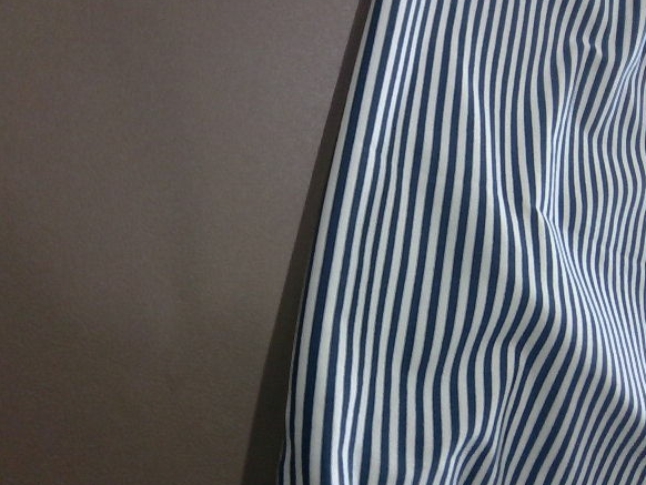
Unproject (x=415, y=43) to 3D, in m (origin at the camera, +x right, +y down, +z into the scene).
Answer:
(0.035, -0.075, 0.196)

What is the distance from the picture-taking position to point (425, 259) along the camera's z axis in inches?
7.34

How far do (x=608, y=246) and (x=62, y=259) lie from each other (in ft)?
0.721

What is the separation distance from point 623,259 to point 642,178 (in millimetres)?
41

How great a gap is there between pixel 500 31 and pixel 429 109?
57mm

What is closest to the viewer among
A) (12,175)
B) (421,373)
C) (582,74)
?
(12,175)

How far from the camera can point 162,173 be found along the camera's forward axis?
0.508 feet

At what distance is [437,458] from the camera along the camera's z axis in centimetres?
17.5

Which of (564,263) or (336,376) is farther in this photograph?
(564,263)

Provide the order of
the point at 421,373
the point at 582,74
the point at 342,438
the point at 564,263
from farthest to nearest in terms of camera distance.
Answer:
the point at 582,74
the point at 564,263
the point at 421,373
the point at 342,438

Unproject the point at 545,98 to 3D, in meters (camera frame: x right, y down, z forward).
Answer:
(0.096, -0.062, 0.224)

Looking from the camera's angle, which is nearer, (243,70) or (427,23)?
(243,70)

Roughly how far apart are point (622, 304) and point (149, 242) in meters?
0.203

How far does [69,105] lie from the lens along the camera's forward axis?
0.478ft

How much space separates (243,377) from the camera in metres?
0.159

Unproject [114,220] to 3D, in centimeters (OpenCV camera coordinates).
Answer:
(-6.0, -0.6, 14.8)

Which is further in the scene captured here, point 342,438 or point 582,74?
point 582,74

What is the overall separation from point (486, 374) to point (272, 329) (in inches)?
3.29

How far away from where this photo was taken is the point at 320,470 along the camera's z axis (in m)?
0.154

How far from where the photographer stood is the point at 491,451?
0.619 ft

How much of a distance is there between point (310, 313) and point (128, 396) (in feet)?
0.194

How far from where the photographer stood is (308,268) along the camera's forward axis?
17.1cm

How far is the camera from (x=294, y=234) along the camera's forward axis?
17.1cm
